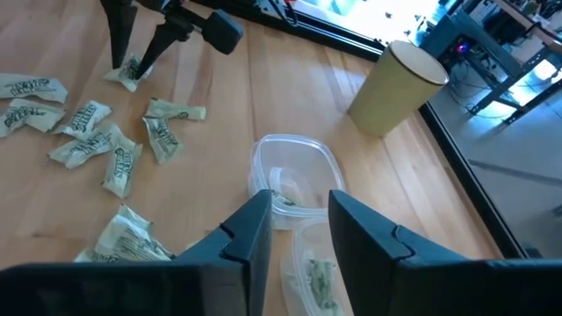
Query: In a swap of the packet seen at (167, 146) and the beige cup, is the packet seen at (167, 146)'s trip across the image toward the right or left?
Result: right
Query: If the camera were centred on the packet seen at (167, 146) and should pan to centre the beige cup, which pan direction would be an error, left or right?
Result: left
